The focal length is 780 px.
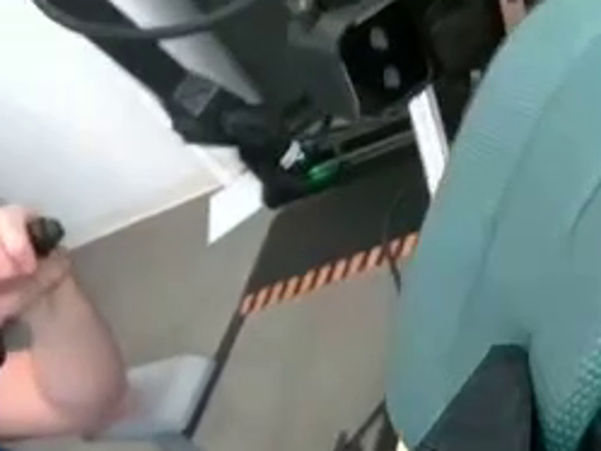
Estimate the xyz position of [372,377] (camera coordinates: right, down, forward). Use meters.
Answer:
(0.197, 0.407, 2.093)

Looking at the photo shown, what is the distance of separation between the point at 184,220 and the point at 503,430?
3.695 metres

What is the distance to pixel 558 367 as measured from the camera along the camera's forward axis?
87mm

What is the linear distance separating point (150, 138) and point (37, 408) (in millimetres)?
2903

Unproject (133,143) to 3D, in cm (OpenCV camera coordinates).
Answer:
(-72.6, -37.0, 380.9)

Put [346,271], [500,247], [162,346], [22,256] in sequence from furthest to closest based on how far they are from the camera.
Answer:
[162,346] → [346,271] → [22,256] → [500,247]

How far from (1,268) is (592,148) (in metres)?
0.432

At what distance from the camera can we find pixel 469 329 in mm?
116

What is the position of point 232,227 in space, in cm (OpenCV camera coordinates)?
(-25.8, 1.1, 335.5)

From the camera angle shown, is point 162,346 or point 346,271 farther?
point 162,346

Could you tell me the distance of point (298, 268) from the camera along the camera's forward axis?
2762 millimetres

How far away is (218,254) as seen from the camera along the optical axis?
3261 mm

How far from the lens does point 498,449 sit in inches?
2.82

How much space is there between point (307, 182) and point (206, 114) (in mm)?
134

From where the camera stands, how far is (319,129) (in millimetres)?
943

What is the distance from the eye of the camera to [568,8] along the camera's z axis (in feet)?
0.429

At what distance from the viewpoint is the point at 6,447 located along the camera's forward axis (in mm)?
1005

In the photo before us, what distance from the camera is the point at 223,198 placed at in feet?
11.834

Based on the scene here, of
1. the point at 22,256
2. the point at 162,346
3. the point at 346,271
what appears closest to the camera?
the point at 22,256

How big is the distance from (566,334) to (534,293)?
0.013 m

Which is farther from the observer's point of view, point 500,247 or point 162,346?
point 162,346
